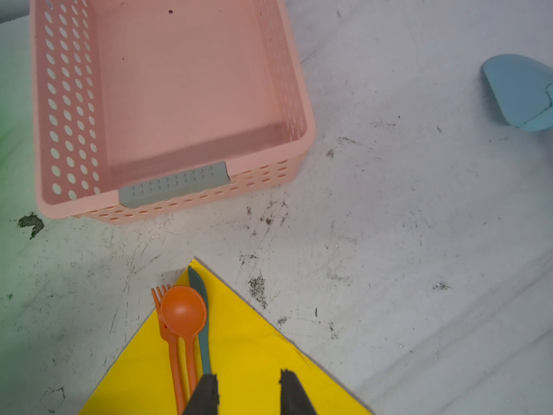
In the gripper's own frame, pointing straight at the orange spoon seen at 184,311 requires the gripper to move down.
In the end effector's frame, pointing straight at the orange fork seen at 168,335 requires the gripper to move down.
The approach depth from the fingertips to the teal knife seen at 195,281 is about 146 mm.
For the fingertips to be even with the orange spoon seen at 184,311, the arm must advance 118 mm.
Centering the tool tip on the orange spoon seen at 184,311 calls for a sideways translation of 50 mm to the left.
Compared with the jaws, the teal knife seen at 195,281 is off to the left.
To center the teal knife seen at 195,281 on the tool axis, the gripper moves 44 mm to the left and 64 mm down.
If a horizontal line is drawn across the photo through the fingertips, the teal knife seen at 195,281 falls above it.
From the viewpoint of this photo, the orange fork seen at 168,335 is 244 mm away.
